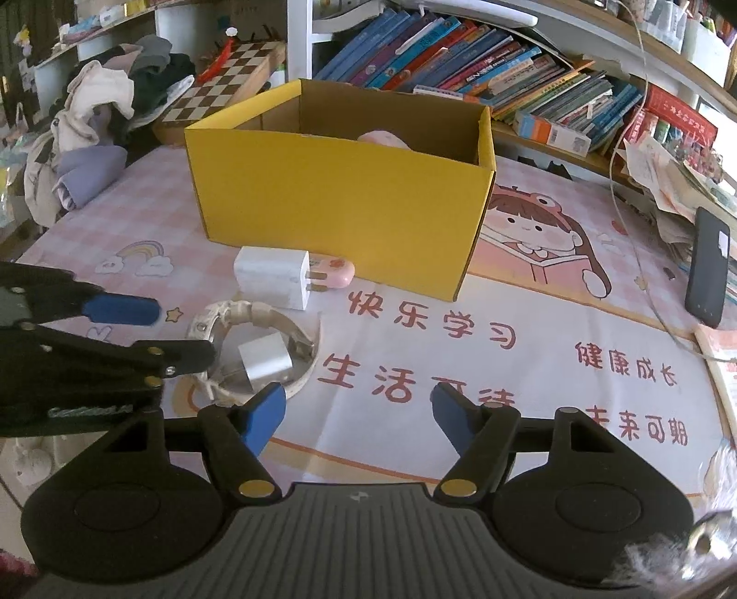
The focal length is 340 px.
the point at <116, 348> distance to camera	11.1 cm
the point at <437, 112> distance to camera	34.3 cm
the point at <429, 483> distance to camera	17.7 cm
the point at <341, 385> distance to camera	21.9 cm
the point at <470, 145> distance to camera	35.9 cm
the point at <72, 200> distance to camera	35.5 cm
